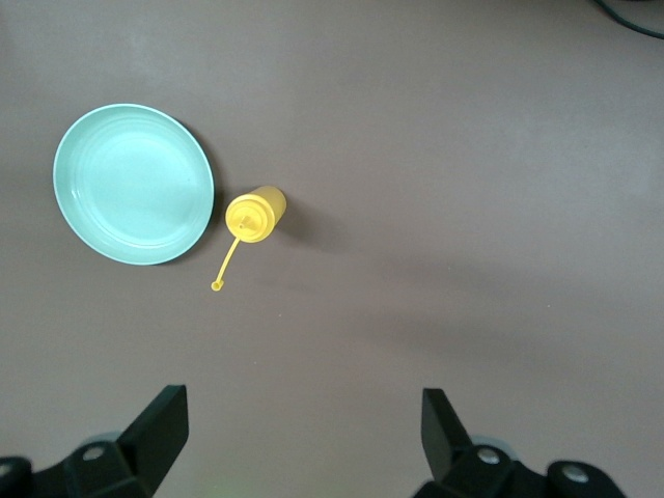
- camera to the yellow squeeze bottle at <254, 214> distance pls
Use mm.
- 385 mm.
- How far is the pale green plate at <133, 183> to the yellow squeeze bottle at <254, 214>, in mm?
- 228 mm.
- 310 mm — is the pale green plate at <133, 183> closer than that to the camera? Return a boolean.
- False
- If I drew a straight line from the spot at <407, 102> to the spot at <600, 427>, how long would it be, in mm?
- 566 mm.
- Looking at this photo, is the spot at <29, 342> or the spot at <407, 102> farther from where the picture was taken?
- The spot at <29, 342>.
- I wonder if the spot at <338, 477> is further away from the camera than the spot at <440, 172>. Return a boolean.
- True
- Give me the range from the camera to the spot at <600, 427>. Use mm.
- 608 mm.
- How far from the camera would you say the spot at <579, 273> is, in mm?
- 549 mm.
